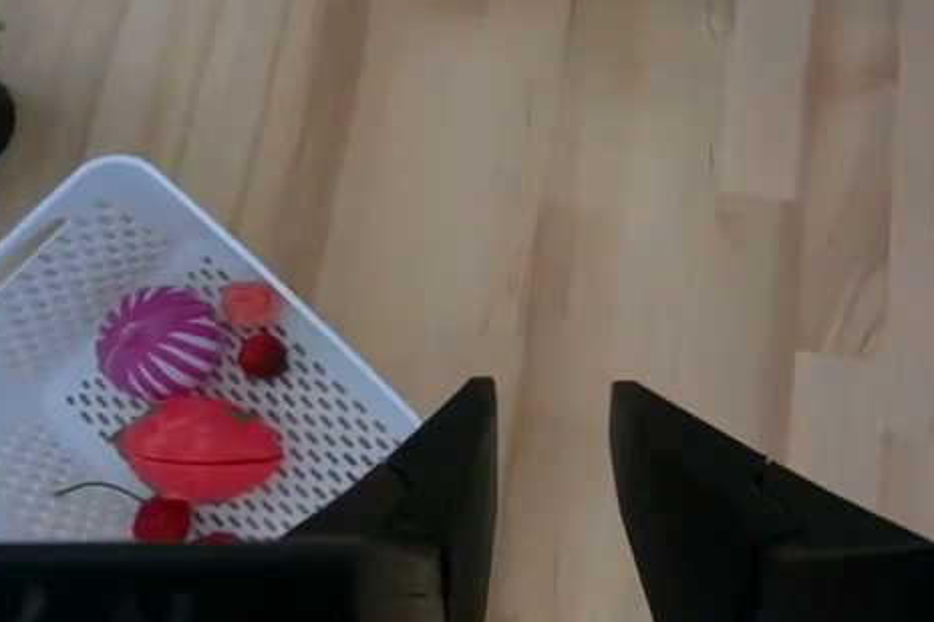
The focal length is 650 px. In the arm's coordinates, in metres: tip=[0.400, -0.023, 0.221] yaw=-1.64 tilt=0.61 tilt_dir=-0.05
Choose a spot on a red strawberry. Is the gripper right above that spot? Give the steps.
Red strawberry: at (262, 353)
Going straight down, the gripper lands at: (521, 456)
Offset right in the image ≈ -0.126 m
Offset up in the image ≈ 0.047 m
Image right, in the arm's axes = (cos(yaw), sin(yaw)) = (cos(-1.64), sin(-1.64)) = (-0.069, -0.998)
Image up, in the arm's axes = (-sin(yaw), cos(yaw)) = (0.998, -0.069)
Move = offset right × image right + offset up × image up = -0.126 × (-0.069, -0.998) + 0.047 × (0.998, -0.069) = (0.056, 0.123) m
Goal = tip + move = (0.400, -0.023) + (0.056, 0.123) = (0.456, 0.100) m
Length of the move = √(0.056² + 0.123²) = 0.135 m
Lined up (within 0.02 m)? 0.135 ≥ 0.02, so no
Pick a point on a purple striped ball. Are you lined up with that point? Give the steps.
Purple striped ball: at (160, 343)
Going straight down, the gripper lands at: (521, 456)
Offset right in the image ≈ -0.164 m
Offset up in the image ≈ 0.048 m
Image right, in the arm's axes = (cos(yaw), sin(yaw)) = (cos(-1.64), sin(-1.64)) = (-0.069, -0.998)
Image up, in the arm's axes = (-sin(yaw), cos(yaw)) = (0.998, -0.069)
Move = offset right × image right + offset up × image up = -0.164 × (-0.069, -0.998) + 0.048 × (0.998, -0.069) = (0.059, 0.160) m
Goal = tip + move = (0.400, -0.023) + (0.059, 0.160) = (0.459, 0.137) m
Length of the move = √(0.059² + 0.160²) = 0.171 m
Lined up (within 0.02 m)? 0.171 ≥ 0.02, so no
